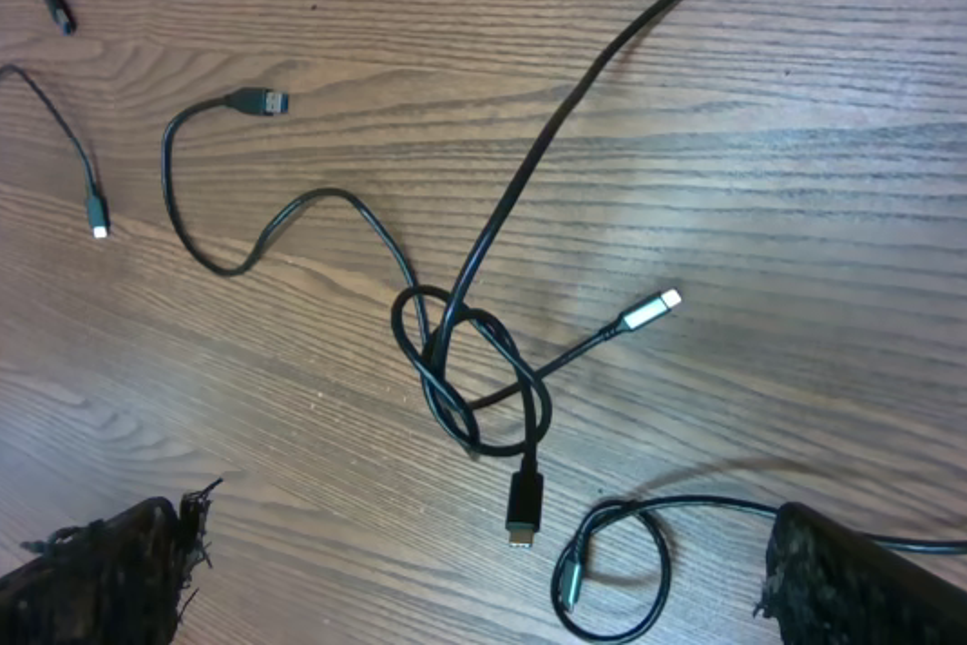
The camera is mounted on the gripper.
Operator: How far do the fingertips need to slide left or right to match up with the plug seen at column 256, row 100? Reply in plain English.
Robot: Seen from the wrist camera, the plug seen at column 256, row 100 is offset from the fingertips by 14.6cm to the left.
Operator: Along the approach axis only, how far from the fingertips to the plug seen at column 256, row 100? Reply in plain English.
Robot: The approach-axis offset between the TCP and the plug seen at column 256, row 100 is 31.6cm.
